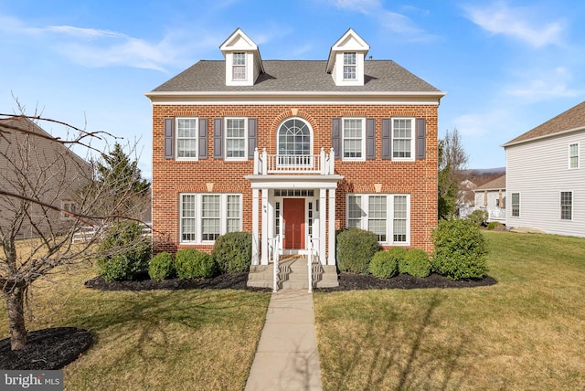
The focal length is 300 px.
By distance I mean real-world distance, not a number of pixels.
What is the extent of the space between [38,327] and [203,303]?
384 centimetres

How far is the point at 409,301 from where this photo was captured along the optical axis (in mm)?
8773

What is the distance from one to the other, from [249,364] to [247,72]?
1127 cm

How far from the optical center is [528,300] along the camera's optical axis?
891cm

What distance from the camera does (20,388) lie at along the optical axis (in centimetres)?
502

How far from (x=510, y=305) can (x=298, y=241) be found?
740 cm

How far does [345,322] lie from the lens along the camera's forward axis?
7.36 metres

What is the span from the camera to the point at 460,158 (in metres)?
35.0

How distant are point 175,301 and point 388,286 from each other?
681 cm

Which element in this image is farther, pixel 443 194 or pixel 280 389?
pixel 443 194

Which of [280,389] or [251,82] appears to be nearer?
[280,389]

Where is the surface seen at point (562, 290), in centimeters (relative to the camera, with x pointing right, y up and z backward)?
(885, -313, -977)

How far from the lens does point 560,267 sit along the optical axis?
1278 centimetres

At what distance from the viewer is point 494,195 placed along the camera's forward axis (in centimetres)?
3459

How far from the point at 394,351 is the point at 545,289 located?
7.29 metres

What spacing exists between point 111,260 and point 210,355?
6334 mm

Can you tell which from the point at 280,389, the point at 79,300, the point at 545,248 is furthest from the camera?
the point at 545,248

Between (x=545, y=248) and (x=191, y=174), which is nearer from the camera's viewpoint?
(x=191, y=174)

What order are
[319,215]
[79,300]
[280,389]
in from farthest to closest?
1. [319,215]
2. [79,300]
3. [280,389]

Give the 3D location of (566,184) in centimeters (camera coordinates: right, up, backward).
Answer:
(1822, 70, -1983)

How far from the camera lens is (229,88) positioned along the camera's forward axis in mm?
12727

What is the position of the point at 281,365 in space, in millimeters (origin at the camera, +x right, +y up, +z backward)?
(-201, -3256, -5691)

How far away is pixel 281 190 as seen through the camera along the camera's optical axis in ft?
41.4
